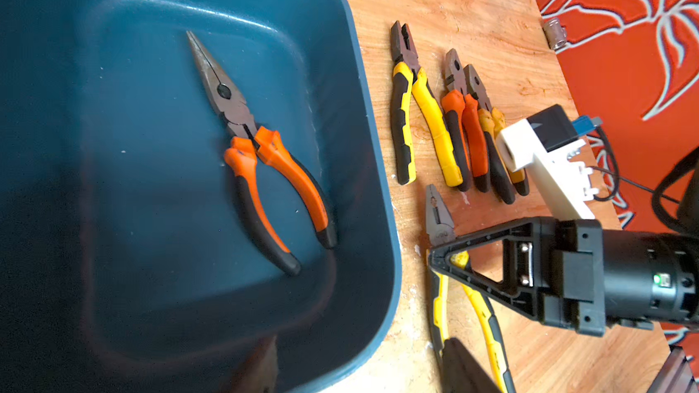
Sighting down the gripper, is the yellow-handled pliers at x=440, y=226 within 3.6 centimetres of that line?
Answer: No.
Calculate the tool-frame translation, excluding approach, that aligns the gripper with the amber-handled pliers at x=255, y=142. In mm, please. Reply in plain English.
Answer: To line the gripper up with the amber-handled pliers at x=255, y=142 in its own frame, it should move 65 millimetres to the left and 34 millimetres up.
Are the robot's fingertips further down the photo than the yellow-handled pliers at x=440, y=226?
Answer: Yes.
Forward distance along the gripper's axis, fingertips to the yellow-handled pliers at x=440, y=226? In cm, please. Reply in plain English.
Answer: The approach-axis offset between the TCP and the yellow-handled pliers at x=440, y=226 is 13.8 centimetres.
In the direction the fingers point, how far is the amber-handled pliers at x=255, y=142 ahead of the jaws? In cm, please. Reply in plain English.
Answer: The amber-handled pliers at x=255, y=142 lies ahead of the gripper tips, along the gripper axis, by 12.0 centimetres.
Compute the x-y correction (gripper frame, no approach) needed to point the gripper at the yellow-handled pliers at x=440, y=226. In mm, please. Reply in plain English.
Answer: Aligning the claw with the yellow-handled pliers at x=440, y=226 in gripper coordinates takes 74 millimetres to the right and 41 millimetres down.
